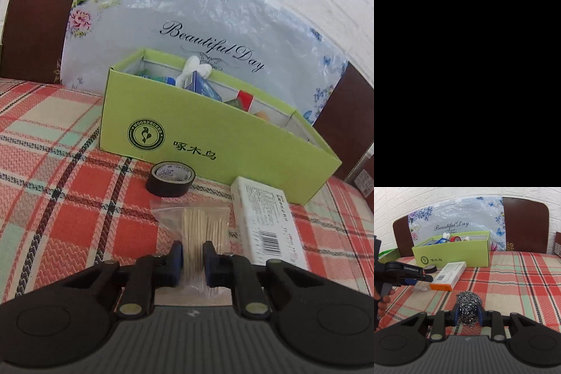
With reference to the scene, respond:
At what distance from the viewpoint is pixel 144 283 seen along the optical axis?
74 millimetres

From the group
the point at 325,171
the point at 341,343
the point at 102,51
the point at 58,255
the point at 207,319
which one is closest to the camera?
the point at 341,343

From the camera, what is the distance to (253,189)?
0.213 m

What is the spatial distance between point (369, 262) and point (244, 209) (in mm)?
294

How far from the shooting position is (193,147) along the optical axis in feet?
0.677

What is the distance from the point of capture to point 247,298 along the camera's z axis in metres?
0.065

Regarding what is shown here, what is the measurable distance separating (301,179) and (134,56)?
249 millimetres

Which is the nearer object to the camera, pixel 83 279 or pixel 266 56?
pixel 83 279

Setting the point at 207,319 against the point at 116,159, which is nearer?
the point at 207,319

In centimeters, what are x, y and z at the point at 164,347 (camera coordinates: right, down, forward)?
(-0.6, 4.2, 4.4)

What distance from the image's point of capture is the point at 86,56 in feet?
0.892

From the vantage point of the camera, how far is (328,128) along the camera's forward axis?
36.5 centimetres

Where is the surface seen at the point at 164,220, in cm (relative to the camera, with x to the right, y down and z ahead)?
(-1.9, 2.7, 17.5)

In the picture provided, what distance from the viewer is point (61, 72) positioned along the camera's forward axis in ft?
0.930

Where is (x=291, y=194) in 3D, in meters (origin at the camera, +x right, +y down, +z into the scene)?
(0.135, 0.009, 0.253)

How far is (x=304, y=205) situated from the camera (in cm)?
27.9

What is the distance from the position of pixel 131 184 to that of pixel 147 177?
0.018m

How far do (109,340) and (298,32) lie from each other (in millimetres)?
411

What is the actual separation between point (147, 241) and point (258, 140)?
0.139 metres

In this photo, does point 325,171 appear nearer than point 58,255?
No

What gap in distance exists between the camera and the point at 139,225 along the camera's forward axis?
0.167 meters

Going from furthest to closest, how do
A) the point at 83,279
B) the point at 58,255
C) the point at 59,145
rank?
the point at 59,145 → the point at 58,255 → the point at 83,279

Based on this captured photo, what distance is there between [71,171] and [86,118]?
98 millimetres
